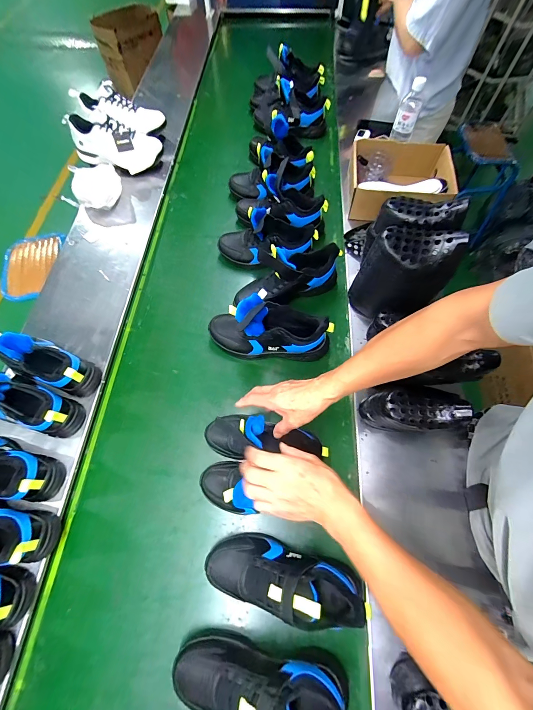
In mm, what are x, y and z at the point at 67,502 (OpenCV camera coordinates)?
(-400, 296, 585)

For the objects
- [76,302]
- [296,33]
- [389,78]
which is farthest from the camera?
[296,33]

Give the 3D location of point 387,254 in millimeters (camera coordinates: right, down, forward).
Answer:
(229, -190, 552)

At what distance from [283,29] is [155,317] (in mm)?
1864

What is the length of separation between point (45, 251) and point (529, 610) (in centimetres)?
163.7

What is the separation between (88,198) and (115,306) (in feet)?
1.346

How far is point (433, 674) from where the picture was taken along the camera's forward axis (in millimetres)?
270

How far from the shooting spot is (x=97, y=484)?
598 mm

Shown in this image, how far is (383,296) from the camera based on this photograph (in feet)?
1.999

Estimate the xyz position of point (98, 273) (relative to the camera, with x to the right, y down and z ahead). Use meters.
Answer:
(-0.460, -0.223, 0.797)

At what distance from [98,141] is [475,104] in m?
1.878

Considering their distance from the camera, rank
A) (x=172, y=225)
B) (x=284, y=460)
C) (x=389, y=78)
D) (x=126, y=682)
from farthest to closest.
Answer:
1. (x=389, y=78)
2. (x=172, y=225)
3. (x=126, y=682)
4. (x=284, y=460)

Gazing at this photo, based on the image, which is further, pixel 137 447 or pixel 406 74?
pixel 406 74

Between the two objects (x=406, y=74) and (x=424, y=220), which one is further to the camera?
(x=406, y=74)

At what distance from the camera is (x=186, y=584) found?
544 mm

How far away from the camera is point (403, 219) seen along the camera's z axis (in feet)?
1.888

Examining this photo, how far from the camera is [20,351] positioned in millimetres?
591

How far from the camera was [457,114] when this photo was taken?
1.601 meters

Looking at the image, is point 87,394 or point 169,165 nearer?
point 87,394

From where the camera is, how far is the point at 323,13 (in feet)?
4.796

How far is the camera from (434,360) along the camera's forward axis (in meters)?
0.394

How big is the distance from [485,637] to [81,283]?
3.221ft

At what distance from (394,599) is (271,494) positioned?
0.566 ft
